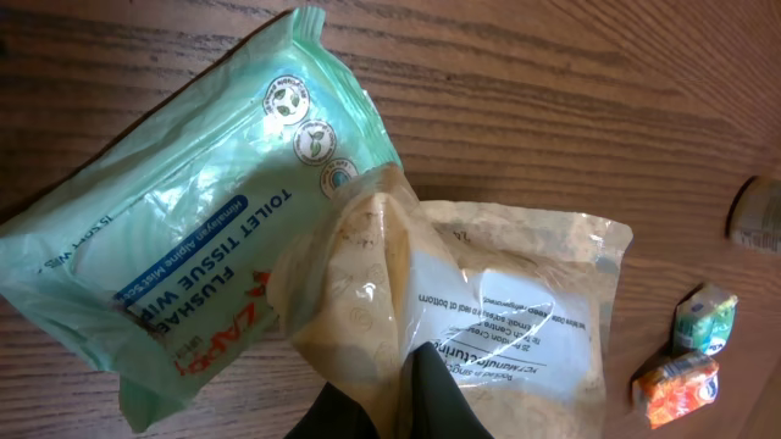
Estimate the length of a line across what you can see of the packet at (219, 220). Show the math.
Physical span ≈ 11.8 cm
Opposite edges: (60, 341), (373, 104)
Span in pixels = √((373 - 60)² + (341 - 104)²) = 393 px
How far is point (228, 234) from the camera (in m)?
0.115
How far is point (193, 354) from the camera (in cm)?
11.7
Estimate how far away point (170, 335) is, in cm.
11.2
